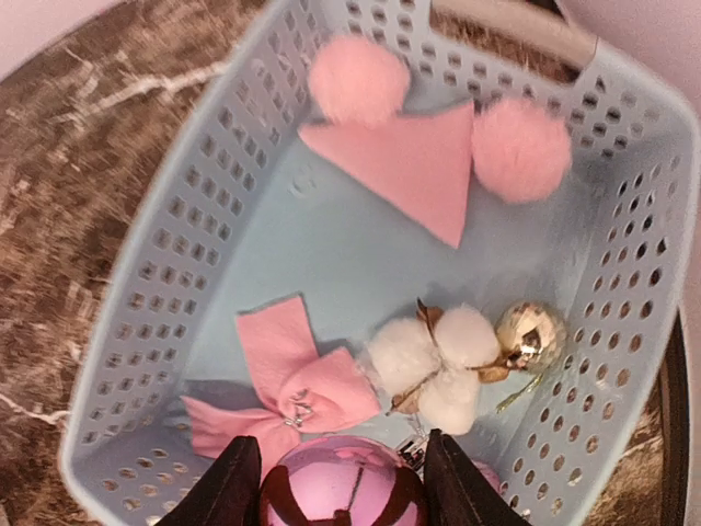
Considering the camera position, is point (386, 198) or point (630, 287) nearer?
point (630, 287)

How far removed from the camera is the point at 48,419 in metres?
0.22

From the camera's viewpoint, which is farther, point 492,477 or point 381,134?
point 381,134

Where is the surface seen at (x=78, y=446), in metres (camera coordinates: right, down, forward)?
(-0.121, 0.084, 0.130)

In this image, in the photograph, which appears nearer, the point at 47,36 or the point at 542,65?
the point at 542,65

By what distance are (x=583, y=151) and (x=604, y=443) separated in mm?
158

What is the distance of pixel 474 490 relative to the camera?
64mm

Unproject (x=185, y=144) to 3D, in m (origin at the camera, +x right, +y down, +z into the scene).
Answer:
(-0.062, -0.048, 0.136)

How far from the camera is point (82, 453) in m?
0.13

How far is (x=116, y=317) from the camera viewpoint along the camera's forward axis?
136mm

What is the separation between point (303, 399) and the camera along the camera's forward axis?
7.20 inches

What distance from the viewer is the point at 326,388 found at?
0.597 feet

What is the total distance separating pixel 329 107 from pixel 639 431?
0.913 ft

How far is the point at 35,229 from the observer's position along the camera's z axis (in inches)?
9.35

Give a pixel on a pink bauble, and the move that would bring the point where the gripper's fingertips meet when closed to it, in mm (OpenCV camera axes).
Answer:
[342,502], offset (0, 2, -21)

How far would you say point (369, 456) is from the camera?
84 millimetres

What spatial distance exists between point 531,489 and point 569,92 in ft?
0.63

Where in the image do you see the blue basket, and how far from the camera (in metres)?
(153, 274), 0.150 metres

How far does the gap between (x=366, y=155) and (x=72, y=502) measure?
13.41 inches
